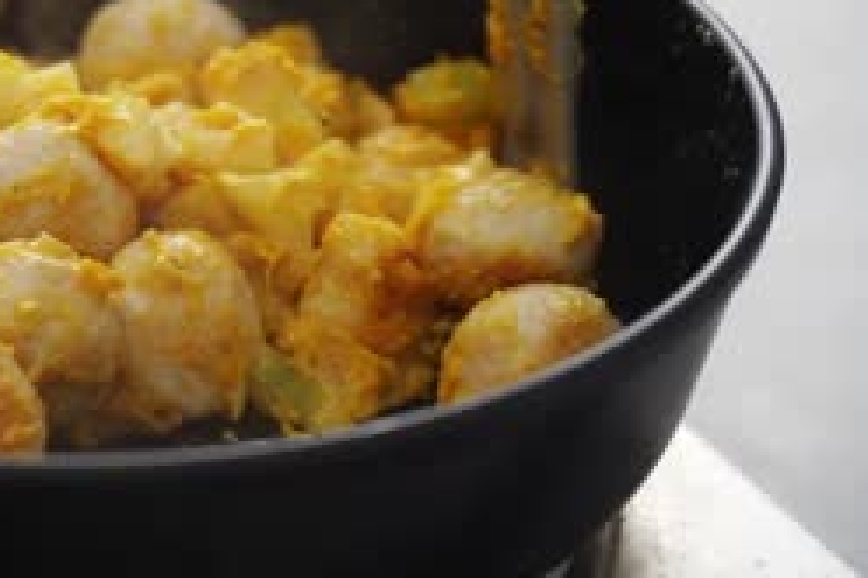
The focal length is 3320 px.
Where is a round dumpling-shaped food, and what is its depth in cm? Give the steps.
Location: (183, 331)
Opposite edges: (183, 232), (183, 418)
Span in pixels = 418 - 232 = 186 px
Real span ≈ 3.6 cm
Depth = focal length × real span / span in pixels = 3320 × 3.6 / 186 = 64.3 cm
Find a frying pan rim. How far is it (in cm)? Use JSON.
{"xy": [113, 457], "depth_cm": 52.4}
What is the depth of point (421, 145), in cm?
70.6
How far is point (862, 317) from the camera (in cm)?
78.5
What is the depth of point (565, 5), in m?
0.680
